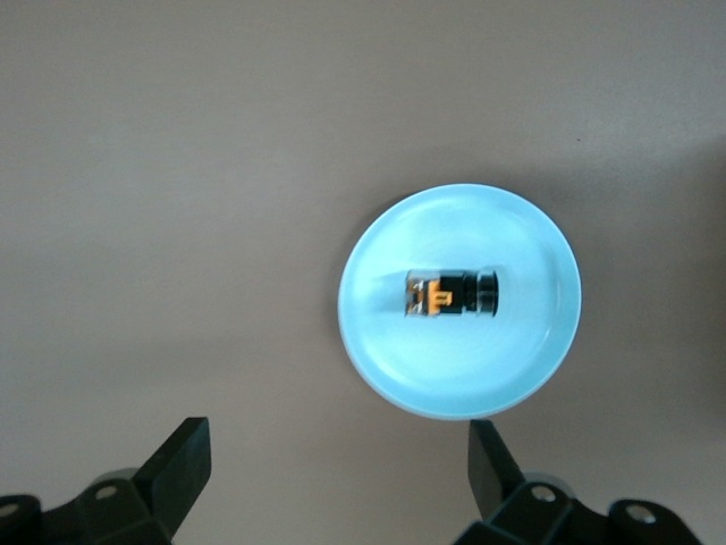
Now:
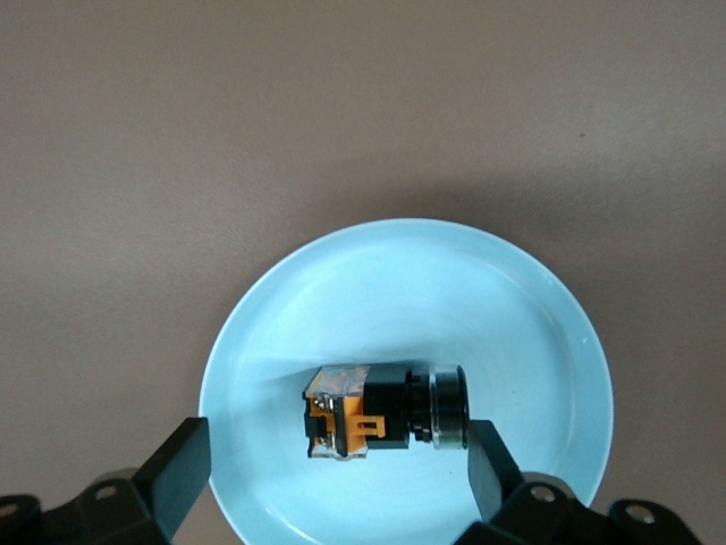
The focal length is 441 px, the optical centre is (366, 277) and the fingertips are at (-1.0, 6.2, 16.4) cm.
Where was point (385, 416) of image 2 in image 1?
[452, 292]
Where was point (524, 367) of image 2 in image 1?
[530, 278]
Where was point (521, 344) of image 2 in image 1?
[530, 264]
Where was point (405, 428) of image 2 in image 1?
[461, 302]
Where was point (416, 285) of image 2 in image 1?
[471, 224]
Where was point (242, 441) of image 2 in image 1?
[360, 311]
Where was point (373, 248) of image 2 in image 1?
[446, 201]
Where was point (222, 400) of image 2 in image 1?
[350, 287]
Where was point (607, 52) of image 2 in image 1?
[597, 86]
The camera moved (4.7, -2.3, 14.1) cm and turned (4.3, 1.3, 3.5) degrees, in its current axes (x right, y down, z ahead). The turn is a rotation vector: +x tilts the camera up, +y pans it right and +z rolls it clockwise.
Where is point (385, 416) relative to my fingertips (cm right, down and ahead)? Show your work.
Match in image 1: (452, 292)
Lens distortion: small
With the camera's turn undone = (452, 292) rotated by (-4.3, -1.3, -3.5) degrees = (444, 320)
Shift in y = 320 − 416 = -96 px
Pixels from centre = 320 − 277 = 43 px
Depth = (focal length × move down − pixels from centre × move ahead) / shift = (441 × (-2.3) − 43 × 14.1) / (-96) = (-1014.3 − 606.3) / (-96) = -1620.6 / (-96) = 16.9 cm
Right of the camera = (x − centre x) × depth / focal length = (385 − 366) × 16.9 / 441 = 0.7 cm
Down from the camera = (y − centre y) × depth / focal length = (416 − 277) × 16.9 / 441 = 5.3 cm
Offset = (right, down, depth) − fingertips = (0.7, 5.3, 16.9) − (-1.0, 6.2, 16.4) = (1.7, -0.9, 0.5) cm
Between the fingers? maybe
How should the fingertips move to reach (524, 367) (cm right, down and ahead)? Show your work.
Match in image 1: (530, 278)
Lens distortion: small
With the camera's turn undone = (530, 278) rotated by (-4.3, -1.3, -3.5) degrees = (520, 301)
Shift in y = 301 − 367 = -66 px
Pixels from centre = 301 − 277 = 24 px
Depth = (focal length × move down − pixels from centre × move ahead) / shift = (441 × (-2.3) − 24 × 14.1) / (-66) = (-1014.3 − 338.4) / (-66) = -1352.7 / (-66) = 20.5 cm
Right of the camera = (x − centre x) × depth / focal length = (524 − 366) × 20.5 / 441 = 7.3 cm
Down from the camera = (y − centre y) × depth / focal length = (367 − 277) × 20.5 / 441 = 4.2 cm
Offset = (right, down, depth) − fingertips = (7.3, 4.2, 20.5) − (-1.0, 6.2, 16.4) = (8.3, -2.0, 4.1) cm
Between the fingers? no
